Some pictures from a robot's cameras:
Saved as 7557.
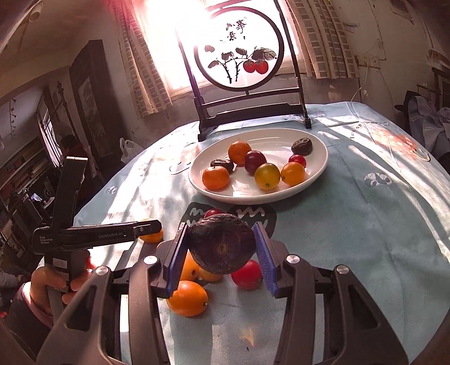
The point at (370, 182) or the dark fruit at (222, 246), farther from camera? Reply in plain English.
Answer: the point at (370, 182)
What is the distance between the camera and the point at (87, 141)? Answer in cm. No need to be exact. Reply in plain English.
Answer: Roughly 152 centimetres from the viewpoint.
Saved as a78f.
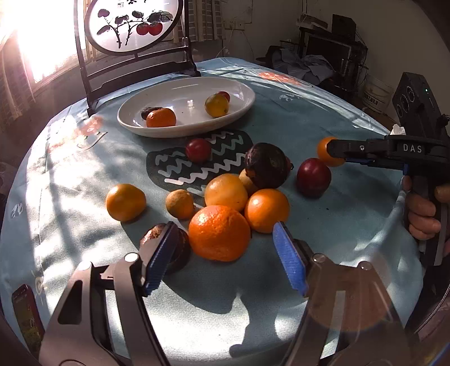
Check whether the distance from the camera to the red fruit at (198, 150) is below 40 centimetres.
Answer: yes
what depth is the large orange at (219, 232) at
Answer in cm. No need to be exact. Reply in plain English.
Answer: It's 11 centimetres away.
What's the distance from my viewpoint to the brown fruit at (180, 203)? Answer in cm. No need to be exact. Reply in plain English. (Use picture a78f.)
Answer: The depth is 15 centimetres.
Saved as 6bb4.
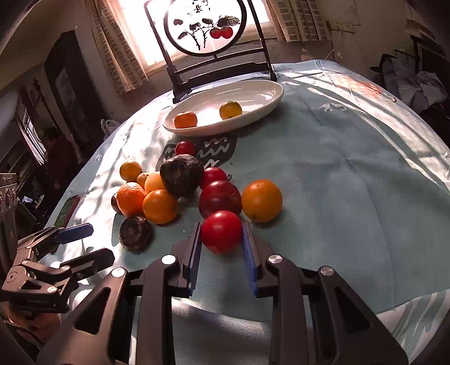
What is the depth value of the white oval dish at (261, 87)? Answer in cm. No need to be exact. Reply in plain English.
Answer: Looks like 35 centimetres.
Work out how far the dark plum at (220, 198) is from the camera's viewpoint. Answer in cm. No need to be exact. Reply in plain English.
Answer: About 15 centimetres from the camera.
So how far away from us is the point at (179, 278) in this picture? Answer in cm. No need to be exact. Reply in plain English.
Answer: It's about 7 centimetres away.
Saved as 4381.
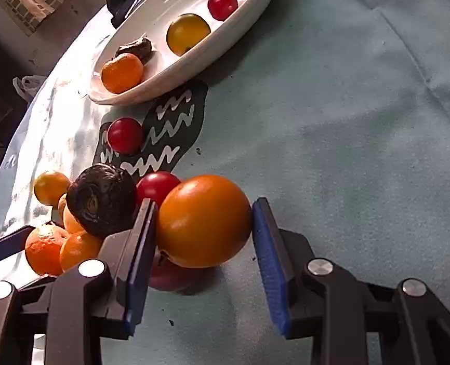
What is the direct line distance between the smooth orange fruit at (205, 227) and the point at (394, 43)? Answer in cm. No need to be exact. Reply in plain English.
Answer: Best guess: 14 centimetres.
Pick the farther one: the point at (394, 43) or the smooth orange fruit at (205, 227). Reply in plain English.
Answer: The point at (394, 43) sits farther back.
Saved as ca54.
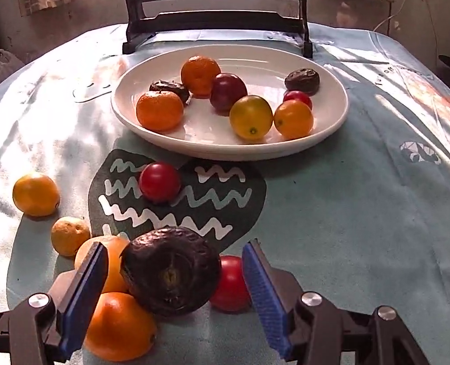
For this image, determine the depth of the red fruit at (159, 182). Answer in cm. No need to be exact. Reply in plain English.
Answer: Looks like 19 centimetres.
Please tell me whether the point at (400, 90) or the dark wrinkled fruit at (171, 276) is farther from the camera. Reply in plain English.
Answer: The more distant is the point at (400, 90).
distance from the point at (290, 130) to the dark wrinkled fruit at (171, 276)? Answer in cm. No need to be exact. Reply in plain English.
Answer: About 16 centimetres, straight-line.
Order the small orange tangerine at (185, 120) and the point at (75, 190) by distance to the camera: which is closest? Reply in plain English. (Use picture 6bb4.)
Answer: It looks like the small orange tangerine at (185, 120) is nearer.
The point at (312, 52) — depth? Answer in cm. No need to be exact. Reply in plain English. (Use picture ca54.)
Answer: It's roughly 46 centimetres from the lens.
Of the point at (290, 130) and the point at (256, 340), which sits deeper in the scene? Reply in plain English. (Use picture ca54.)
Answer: Probably the point at (290, 130).
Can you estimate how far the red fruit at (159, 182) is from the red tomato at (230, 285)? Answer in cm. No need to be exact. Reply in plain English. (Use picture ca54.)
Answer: 9 centimetres or so.
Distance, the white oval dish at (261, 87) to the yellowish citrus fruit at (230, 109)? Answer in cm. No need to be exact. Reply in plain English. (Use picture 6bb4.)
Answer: Approximately 16 centimetres.
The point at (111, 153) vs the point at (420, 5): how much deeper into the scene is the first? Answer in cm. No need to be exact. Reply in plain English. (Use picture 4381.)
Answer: The point at (111, 153) is farther by 14 centimetres.
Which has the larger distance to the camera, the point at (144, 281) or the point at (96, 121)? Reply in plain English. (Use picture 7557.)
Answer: The point at (96, 121).
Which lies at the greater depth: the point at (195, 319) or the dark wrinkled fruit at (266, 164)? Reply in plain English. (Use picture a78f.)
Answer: It would be the dark wrinkled fruit at (266, 164).
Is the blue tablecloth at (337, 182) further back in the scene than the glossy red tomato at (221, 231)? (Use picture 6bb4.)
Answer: yes
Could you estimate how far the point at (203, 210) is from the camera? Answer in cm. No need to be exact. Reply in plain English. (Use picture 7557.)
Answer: That's 27 centimetres.
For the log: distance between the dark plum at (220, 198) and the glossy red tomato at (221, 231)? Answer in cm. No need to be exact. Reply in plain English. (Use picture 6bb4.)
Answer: They're about 4 centimetres apart.
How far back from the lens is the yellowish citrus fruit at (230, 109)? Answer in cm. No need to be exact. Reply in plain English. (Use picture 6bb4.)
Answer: 26 centimetres.
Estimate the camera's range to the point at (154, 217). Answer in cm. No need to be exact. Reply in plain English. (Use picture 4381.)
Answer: It's roughly 12 centimetres from the lens.
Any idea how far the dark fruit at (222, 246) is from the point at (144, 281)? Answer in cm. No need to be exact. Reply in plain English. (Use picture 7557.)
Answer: Just about 6 centimetres.
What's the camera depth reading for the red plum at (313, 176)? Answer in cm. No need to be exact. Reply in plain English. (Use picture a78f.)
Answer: Estimated at 16 centimetres.
